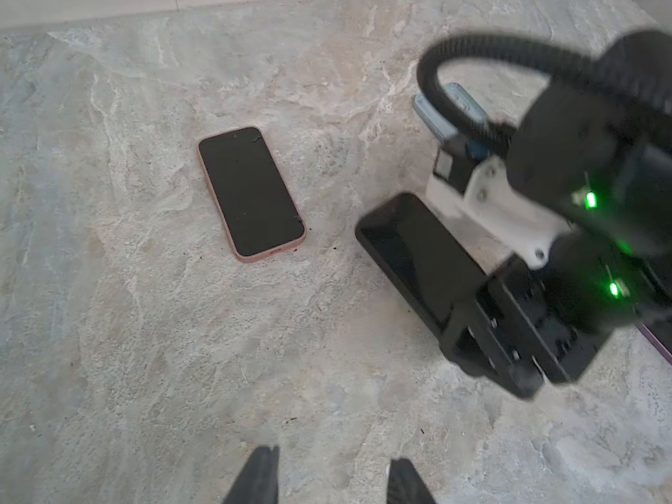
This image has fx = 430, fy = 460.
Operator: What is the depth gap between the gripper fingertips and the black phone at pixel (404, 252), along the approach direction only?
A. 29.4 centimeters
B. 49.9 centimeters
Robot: A
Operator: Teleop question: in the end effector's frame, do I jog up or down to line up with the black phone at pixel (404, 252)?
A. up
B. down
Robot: B
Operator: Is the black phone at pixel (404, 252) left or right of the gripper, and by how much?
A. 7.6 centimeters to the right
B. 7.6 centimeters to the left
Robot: A
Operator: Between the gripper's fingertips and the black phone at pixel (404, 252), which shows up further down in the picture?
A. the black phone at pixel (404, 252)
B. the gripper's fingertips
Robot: B
